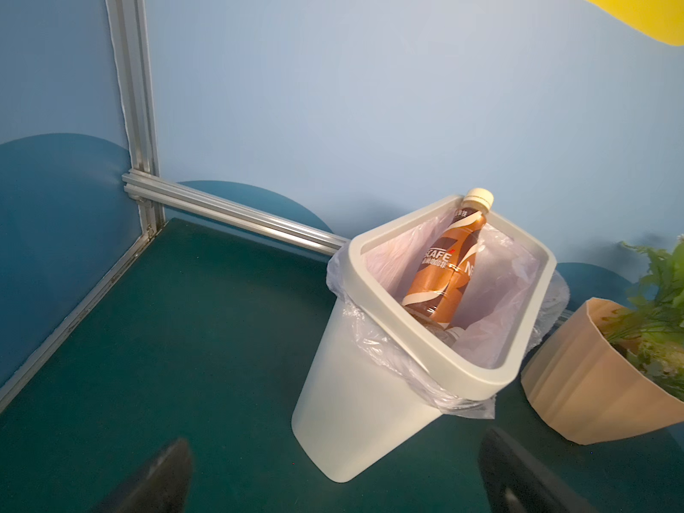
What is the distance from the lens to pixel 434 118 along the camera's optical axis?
459 mm

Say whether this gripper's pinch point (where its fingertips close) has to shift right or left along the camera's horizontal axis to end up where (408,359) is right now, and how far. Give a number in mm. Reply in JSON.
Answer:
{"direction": "right", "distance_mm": 48}

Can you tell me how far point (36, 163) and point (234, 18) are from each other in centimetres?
29.3

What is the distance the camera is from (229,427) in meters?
0.340

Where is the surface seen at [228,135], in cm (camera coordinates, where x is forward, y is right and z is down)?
(48.1, -18.9, -18.5)

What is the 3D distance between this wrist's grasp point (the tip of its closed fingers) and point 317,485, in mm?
313

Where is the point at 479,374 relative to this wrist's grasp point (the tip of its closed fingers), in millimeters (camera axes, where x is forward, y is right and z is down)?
(78, 85, 8)

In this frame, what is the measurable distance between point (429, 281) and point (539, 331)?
0.349ft

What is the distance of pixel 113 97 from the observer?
414mm

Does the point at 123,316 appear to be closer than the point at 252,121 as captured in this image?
Yes

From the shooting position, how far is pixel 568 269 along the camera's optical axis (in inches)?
23.92

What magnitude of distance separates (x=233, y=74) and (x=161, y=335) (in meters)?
0.369

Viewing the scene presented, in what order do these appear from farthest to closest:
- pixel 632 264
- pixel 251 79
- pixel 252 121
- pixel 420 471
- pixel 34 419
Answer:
pixel 632 264
pixel 252 121
pixel 251 79
pixel 420 471
pixel 34 419

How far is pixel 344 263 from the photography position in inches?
8.11

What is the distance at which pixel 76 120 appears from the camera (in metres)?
0.362

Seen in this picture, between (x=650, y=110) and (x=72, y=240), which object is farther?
(x=650, y=110)

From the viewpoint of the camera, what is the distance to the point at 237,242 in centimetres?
56.7

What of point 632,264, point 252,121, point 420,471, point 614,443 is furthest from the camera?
point 632,264

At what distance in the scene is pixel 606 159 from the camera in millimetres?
480

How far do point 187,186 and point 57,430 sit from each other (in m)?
0.386

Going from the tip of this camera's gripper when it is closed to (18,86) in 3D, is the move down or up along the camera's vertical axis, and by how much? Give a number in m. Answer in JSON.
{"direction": "up", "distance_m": 0.217}

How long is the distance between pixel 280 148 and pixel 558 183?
47.1 centimetres

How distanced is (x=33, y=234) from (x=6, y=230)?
0.034 m

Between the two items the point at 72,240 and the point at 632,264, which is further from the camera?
the point at 632,264

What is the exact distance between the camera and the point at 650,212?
1.729 feet

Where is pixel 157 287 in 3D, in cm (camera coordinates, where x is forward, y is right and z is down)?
(43.8, -29.1, 4.6)

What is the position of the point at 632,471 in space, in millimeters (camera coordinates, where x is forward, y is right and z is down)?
(513, 522, 360)
